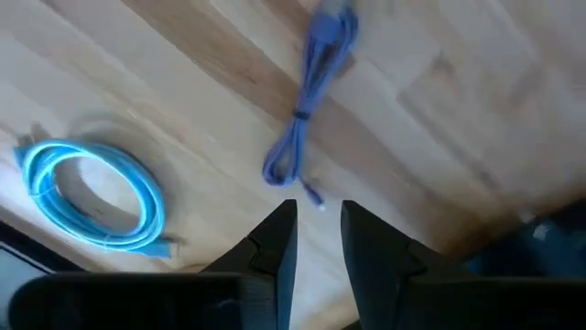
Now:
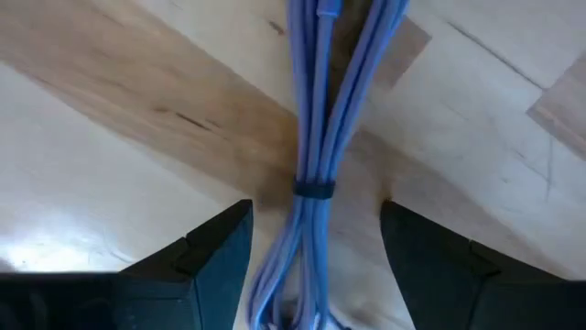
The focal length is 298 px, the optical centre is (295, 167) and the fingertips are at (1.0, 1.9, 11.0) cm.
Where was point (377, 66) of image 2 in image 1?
[335, 69]
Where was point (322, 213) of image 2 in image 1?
[306, 127]
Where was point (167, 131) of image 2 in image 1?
[240, 83]
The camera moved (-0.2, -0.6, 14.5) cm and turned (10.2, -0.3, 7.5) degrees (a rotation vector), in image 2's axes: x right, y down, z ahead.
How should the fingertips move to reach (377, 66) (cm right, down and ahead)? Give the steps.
In image 1: (335, 69)
Lens distortion: small
Without the rotation = (335, 69) rotated by (-10.2, 0.3, -7.5) degrees = (326, 121)
Shift in y = 121 - 66 = 55 px
Pixels from centre = 121 - 167 = -46 px
Depth = (focal length * move down - pixels from centre * move ahead) / shift = (298 * (-0.6) - (-46) * 14.5) / 55 = (-178.8 - (-667)) / 55 = 488.2 / 55 = 8.9 cm
Right of the camera = (x - centre x) * depth / focal length = (377 - 295) * 8.9 / 298 = 2.4 cm
Down from the camera = (y - centre y) * depth / focal length = (66 - 167) * 8.9 / 298 = -3.0 cm
Offset = (right, down, depth) - fingertips = (2.4, -3.0, 8.9) - (1.0, 1.9, 11.0) = (1.4, -4.9, -2.1) cm
Between the fingers? no
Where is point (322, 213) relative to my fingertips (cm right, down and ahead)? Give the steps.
In image 1: (306, 127)
Lens distortion: small
Without the rotation = (306, 127) rotated by (-10.2, 0.3, -7.5) degrees = (306, 179)
Shift in y = 179 - 213 = -34 px
Pixels from centre = 179 - 167 = 12 px
Depth = (focal length * move down - pixels from centre * move ahead) / shift = (298 * (-0.6) - 12 * 14.5) / (-34) = (-178.8 - 174) / (-34) = -352.8 / (-34) = 10.4 cm
Right of the camera = (x - centre x) * depth / focal length = (322 - 295) * 10.4 / 298 = 0.9 cm
Down from the camera = (y - centre y) * depth / focal length = (213 - 167) * 10.4 / 298 = 1.6 cm
Offset = (right, down, depth) - fingertips = (0.9, 1.6, 10.4) - (1.0, 1.9, 11.0) = (-0.1, -0.3, -0.6) cm
Between the fingers? yes
